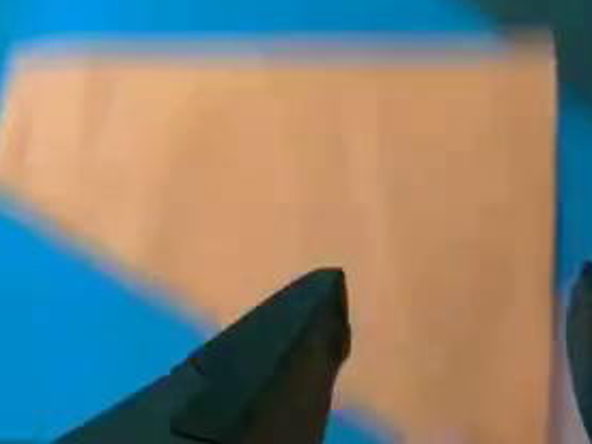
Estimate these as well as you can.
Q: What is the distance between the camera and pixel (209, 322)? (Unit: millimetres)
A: From where the picture was taken, pixel (209, 322) is about 259 millimetres away.
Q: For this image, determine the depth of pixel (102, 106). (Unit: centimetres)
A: Looking through the camera, pixel (102, 106) is about 29.9 centimetres away.
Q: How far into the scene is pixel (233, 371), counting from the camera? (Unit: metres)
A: The depth of pixel (233, 371) is 0.074 metres.
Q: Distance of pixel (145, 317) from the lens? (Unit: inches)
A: Pixel (145, 317) is at a depth of 10.5 inches.
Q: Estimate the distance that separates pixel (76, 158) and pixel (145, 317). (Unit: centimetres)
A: Pixel (76, 158) and pixel (145, 317) sit about 7.4 centimetres from each other.
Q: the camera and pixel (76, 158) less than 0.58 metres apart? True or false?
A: True
